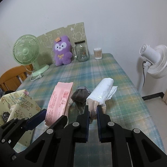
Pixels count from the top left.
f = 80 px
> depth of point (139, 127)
14.4 cm
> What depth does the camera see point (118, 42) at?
56.2 cm
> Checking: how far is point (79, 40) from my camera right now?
58.1 cm
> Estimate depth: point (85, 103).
23.9 cm
